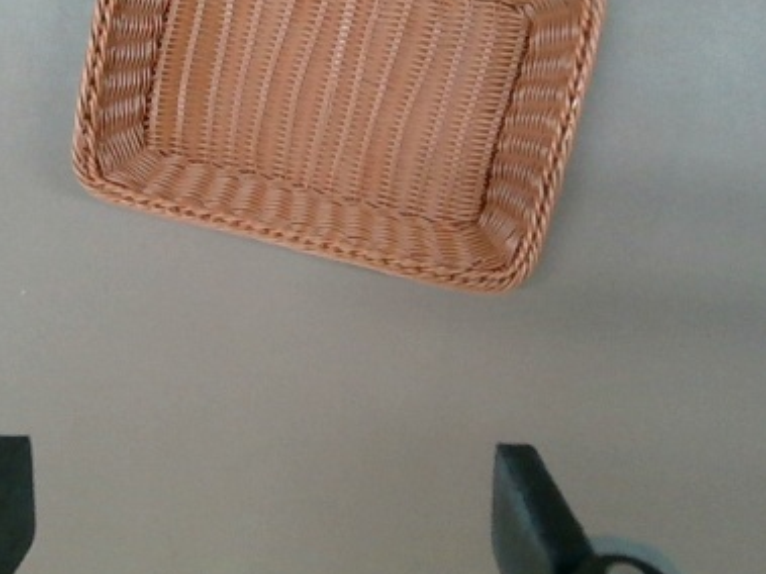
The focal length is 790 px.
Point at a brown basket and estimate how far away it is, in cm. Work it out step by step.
Pixel: (336, 75)
Edge pixels: (95, 14), (573, 135)
Size in pixels = √((573 − 95)² + (135 − 14)²) = 493 px
Physical size ≈ 34.6 cm
Depth = focal length × physical size / size in pixels = 790 × 34.6 / 493 = 55.4 cm
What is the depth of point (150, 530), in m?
0.666
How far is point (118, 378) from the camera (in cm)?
64.8
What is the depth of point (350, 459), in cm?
65.0
